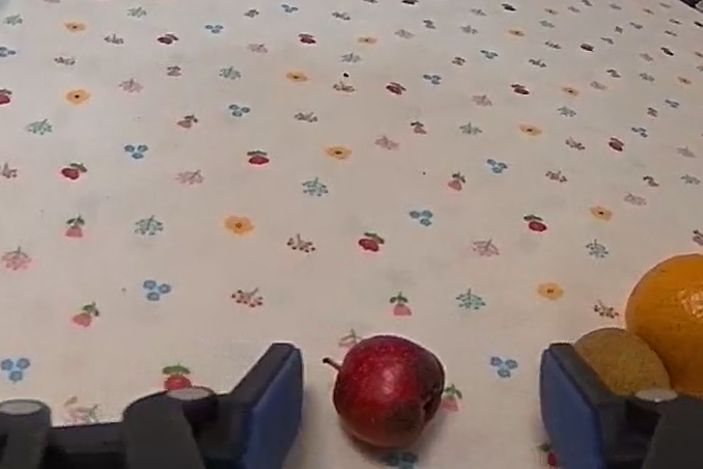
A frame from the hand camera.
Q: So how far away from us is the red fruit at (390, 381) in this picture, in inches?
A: 6.1
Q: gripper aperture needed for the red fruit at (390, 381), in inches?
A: 0.9
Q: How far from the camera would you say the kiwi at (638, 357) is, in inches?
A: 6.8
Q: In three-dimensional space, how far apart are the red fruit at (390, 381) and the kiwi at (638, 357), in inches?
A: 2.3
